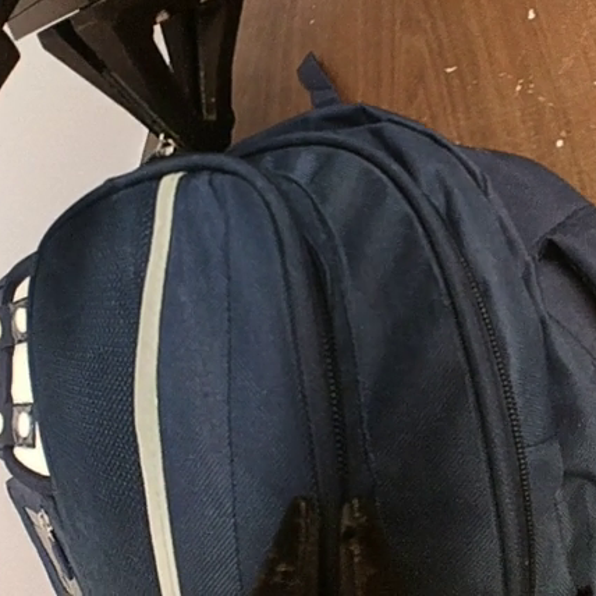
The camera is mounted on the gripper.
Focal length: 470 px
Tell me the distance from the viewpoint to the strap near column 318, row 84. 37.6 centimeters
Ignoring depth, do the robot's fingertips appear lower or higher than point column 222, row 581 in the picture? Higher
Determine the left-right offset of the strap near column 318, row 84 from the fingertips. Left 1.0 centimeters
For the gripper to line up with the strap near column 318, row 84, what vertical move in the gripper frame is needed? Up 8.1 centimeters
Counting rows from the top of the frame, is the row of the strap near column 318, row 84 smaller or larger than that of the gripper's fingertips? Smaller
